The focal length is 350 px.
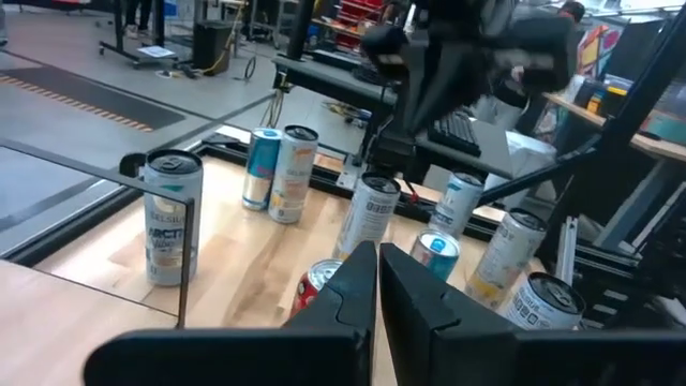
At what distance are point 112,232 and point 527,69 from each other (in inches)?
20.43

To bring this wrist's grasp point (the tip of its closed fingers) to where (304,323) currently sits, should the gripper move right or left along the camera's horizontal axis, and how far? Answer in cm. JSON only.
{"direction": "left", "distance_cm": 1.7}

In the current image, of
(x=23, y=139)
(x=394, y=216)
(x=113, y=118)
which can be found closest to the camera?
(x=394, y=216)

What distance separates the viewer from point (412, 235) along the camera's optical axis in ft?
2.165

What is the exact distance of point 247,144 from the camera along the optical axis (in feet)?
2.579

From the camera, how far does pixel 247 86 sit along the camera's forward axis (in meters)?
4.258

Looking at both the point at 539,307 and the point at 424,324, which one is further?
the point at 539,307

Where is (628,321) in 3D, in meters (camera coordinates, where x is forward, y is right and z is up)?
(0.724, 0.596, -0.263)

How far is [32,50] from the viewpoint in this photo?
3.326 metres

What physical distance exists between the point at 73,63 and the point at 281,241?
401.4 cm

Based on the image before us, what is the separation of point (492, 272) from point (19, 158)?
2.536m

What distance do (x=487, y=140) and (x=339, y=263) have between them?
3.317ft

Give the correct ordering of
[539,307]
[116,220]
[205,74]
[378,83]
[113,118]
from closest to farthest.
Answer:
[539,307] → [116,220] → [378,83] → [113,118] → [205,74]

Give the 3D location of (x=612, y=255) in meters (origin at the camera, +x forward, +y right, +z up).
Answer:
(0.738, 0.573, -0.127)

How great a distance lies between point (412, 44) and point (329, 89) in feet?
2.532

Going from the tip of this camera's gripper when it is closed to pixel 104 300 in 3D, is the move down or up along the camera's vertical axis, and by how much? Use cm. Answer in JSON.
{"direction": "down", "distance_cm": 7.9}

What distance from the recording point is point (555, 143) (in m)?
3.010

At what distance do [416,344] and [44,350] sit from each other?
1.113ft

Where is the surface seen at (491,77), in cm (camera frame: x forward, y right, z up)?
(28.3, 11.9, 9.7)

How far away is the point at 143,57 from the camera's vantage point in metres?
3.778

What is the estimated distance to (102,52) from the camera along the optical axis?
3896mm

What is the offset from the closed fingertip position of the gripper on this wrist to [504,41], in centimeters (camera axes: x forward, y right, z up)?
(15.2, 11.0, 13.7)

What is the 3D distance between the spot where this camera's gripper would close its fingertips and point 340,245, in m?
0.379

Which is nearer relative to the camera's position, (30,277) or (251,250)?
(30,277)

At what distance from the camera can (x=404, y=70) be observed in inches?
13.86

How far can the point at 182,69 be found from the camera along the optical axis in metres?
4.051

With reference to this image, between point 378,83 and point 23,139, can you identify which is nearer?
point 378,83
